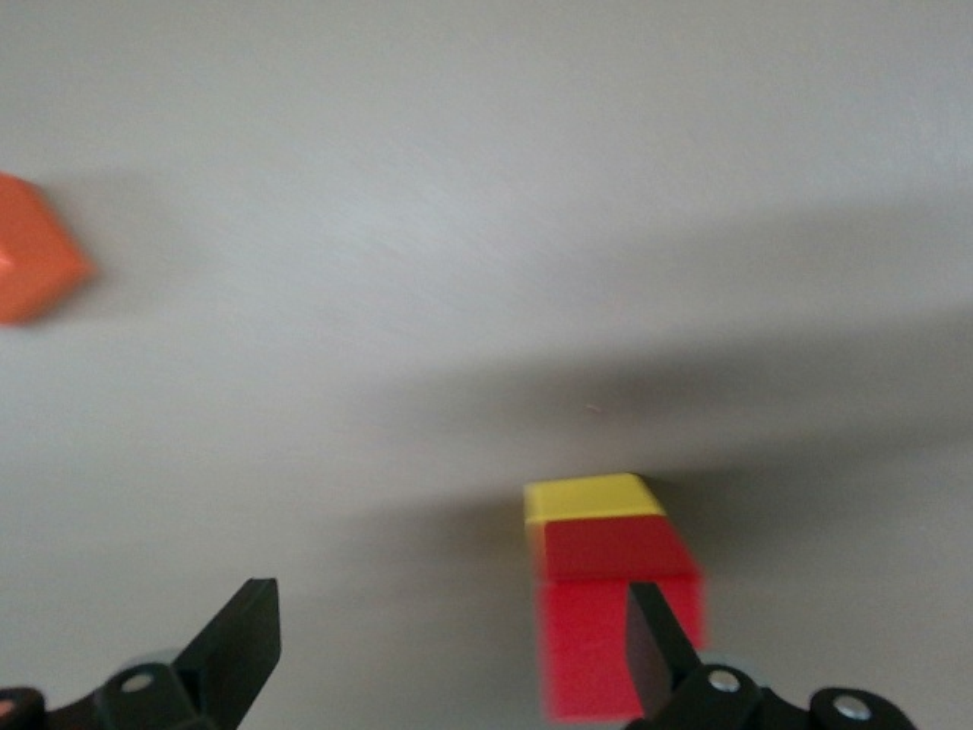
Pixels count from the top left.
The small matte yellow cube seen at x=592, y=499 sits 24.9 centimetres from the camera.
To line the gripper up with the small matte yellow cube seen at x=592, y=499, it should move 5.3 centimetres right and 0.1 centimetres up.
